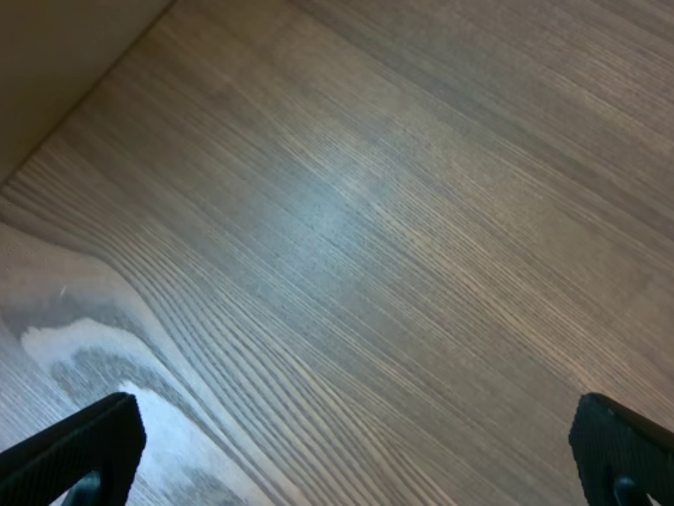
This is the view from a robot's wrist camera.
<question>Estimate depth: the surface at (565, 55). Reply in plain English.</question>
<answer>Maybe 365 mm.</answer>
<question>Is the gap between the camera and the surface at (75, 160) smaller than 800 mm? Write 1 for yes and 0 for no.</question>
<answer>1</answer>
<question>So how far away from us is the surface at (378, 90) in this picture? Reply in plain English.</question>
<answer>I'd say 384 mm.</answer>
